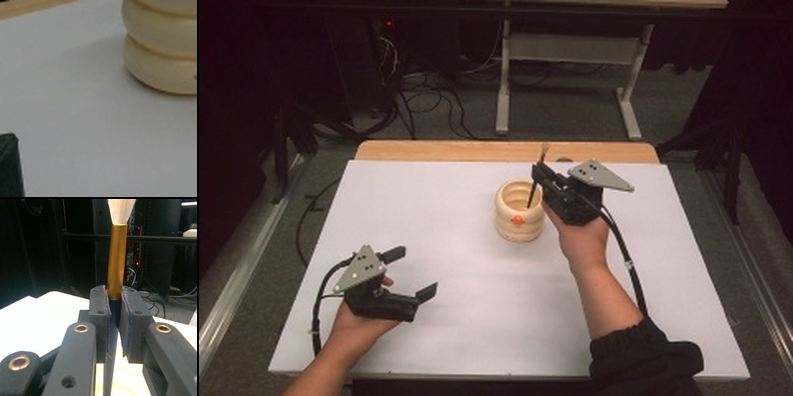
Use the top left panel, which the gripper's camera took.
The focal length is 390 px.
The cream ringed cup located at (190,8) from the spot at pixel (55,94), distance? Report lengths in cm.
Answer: 12.3 cm.
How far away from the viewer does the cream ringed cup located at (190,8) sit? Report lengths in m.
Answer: 0.260 m.
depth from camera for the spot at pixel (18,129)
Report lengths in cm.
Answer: 28.0 cm.
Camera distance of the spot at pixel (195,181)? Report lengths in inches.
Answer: 9.0 in.
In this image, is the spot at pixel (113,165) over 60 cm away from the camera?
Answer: No.
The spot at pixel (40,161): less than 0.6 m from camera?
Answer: Yes.
